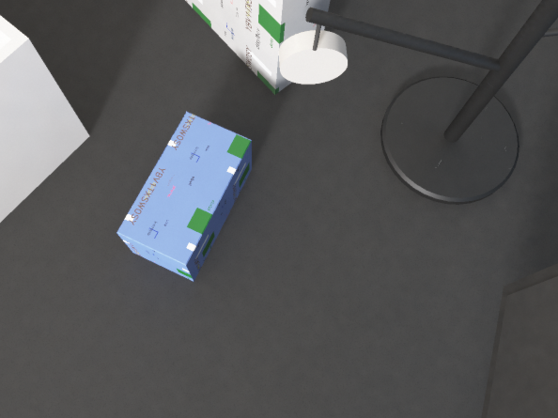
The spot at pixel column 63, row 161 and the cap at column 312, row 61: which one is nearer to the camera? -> The cap at column 312, row 61
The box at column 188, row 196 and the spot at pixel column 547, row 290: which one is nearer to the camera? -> The spot at pixel column 547, row 290
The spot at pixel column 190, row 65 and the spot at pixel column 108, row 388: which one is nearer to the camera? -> The spot at pixel column 108, row 388
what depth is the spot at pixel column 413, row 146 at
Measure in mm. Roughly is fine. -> 573 millimetres
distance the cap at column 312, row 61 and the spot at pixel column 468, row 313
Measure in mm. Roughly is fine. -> 275 millimetres
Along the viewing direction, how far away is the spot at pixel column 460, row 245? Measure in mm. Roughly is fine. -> 559 millimetres
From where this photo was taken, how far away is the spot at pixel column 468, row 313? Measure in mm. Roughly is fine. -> 541 millimetres
